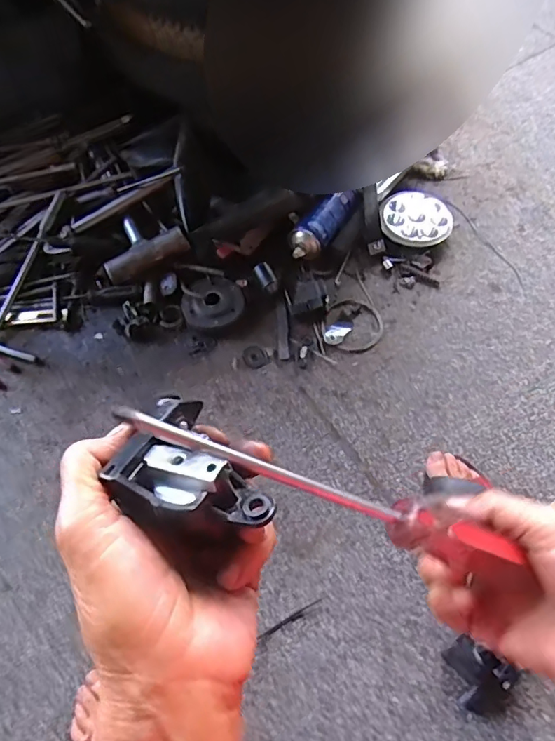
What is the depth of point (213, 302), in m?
0.872
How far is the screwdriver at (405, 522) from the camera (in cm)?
24.4
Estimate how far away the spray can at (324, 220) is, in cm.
93.6
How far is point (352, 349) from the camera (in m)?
0.880
